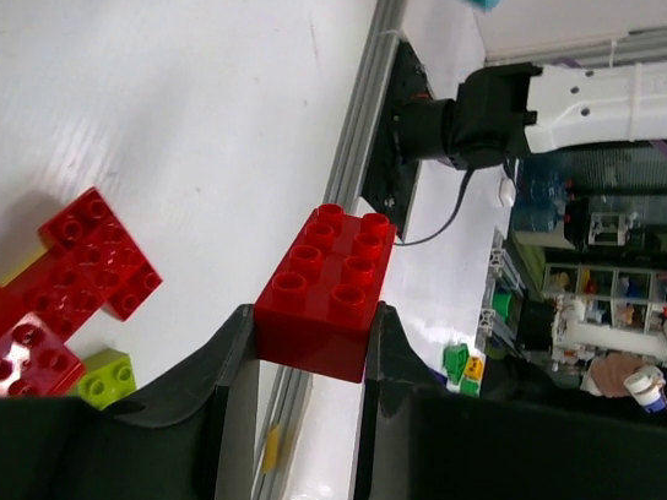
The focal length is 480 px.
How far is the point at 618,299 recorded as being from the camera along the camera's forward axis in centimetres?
525.9

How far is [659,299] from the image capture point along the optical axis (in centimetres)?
506.4

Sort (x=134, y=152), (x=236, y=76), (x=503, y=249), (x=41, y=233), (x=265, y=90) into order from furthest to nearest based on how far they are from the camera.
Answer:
(x=503, y=249), (x=265, y=90), (x=236, y=76), (x=134, y=152), (x=41, y=233)

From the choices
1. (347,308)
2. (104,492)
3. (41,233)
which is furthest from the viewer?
(41,233)

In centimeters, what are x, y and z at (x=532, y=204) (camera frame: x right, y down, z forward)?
(169.4, -39.0, 416.6)

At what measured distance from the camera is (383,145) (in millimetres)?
508

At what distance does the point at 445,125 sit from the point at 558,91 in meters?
0.108

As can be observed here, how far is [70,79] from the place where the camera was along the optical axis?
0.240 meters

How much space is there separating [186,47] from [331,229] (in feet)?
0.686

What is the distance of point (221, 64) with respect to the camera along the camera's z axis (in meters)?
0.327

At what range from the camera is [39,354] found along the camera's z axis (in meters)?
0.189

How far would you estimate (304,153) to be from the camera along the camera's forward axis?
413mm

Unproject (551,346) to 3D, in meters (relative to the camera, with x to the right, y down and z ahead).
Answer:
(0.473, 0.210, 1.053)

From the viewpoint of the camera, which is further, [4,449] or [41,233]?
[41,233]

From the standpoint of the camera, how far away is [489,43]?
78.4 cm

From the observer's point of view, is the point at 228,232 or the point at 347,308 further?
the point at 228,232

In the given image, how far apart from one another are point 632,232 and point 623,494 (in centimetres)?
535.1

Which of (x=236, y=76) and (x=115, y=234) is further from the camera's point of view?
(x=236, y=76)

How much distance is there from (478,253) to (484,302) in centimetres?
11.8

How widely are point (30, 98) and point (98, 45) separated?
0.162 ft

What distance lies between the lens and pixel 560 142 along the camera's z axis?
0.432 meters

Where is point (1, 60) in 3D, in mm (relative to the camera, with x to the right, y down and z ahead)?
(-150, -86, 214)

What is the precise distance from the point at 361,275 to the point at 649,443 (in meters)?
0.102
